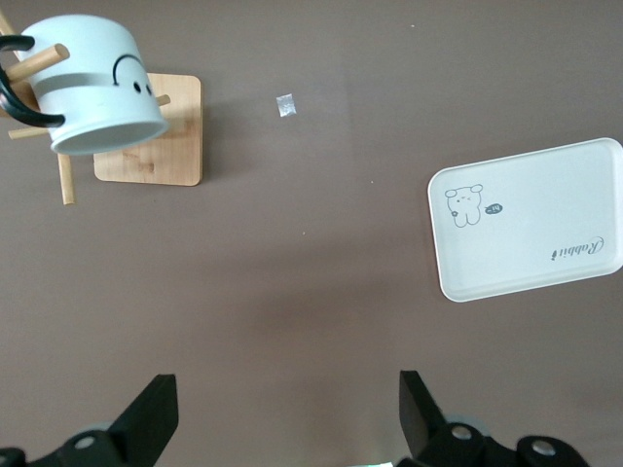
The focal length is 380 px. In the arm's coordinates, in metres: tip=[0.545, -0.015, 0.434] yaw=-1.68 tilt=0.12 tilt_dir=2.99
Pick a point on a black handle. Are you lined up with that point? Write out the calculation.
Black handle: pixel (12, 104)
Spot straight below the gripper: (309, 219)
Offset right in the picture ≈ -0.197 m
Offset up in the picture ≈ 0.135 m
Picture right, in the arm's axes = (cos(yaw), sin(yaw)) = (cos(-1.68), sin(-1.68)) = (-0.109, -0.994)
Picture up, in the arm's axes = (-sin(yaw), cos(yaw)) = (0.994, -0.109)
Move = offset right × picture right + offset up × picture up = -0.197 × (-0.109, -0.994) + 0.135 × (0.994, -0.109) = (0.156, 0.181) m
New position = tip + move = (0.545, -0.015) + (0.156, 0.181) = (0.701, 0.166) m
Length of the move = √(0.156² + 0.181²) = 0.239 m
Lined up (within 0.02 m)? 0.239 ≥ 0.02, so no
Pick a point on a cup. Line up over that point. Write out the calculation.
Cup: pixel (95, 99)
Spot straight below the gripper: (309, 219)
Offset right in the picture ≈ -0.154 m
Offset up in the picture ≈ 0.142 m
Picture right, in the arm's axes = (cos(yaw), sin(yaw)) = (cos(-1.68), sin(-1.68)) = (-0.109, -0.994)
Picture up, in the arm's axes = (-sin(yaw), cos(yaw)) = (0.994, -0.109)
Move = offset right × picture right + offset up × picture up = -0.154 × (-0.109, -0.994) + 0.142 × (0.994, -0.109) = (0.158, 0.138) m
New position = tip + move = (0.545, -0.015) + (0.158, 0.138) = (0.703, 0.123) m
Length of the move = √(0.158² + 0.138²) = 0.210 m
Lined up before moving (within 0.02 m)? 0.210 ≥ 0.02, so no
